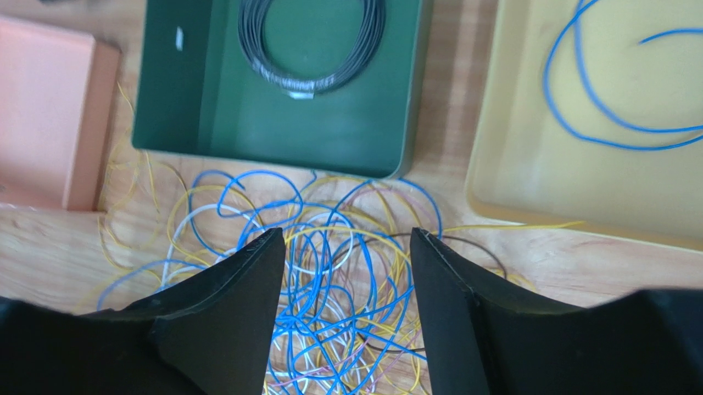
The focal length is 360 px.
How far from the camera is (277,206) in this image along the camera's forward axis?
0.971 feet

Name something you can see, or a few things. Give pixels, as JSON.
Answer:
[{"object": "green tray", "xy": [396, 161]}]

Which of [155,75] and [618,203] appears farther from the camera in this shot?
[155,75]

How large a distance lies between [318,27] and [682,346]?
293mm

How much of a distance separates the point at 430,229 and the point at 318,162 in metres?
0.10

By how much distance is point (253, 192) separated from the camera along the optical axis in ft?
0.99

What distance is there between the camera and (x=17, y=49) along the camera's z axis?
0.38 metres

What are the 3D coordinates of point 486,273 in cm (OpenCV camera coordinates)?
(3.7, 2.1, 9.4)

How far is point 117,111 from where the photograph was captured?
0.34m

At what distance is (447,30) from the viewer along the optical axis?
253 mm

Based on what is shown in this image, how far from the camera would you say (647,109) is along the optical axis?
21.7 cm

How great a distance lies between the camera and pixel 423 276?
0.12 meters

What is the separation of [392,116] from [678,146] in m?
0.18

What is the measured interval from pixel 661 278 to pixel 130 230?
0.43 m

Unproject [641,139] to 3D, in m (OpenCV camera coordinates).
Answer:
(0.184, -0.035, 0.219)

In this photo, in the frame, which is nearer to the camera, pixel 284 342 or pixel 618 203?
pixel 618 203

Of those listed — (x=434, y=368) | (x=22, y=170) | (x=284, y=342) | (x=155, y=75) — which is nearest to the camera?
(x=434, y=368)

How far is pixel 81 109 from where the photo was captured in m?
0.32
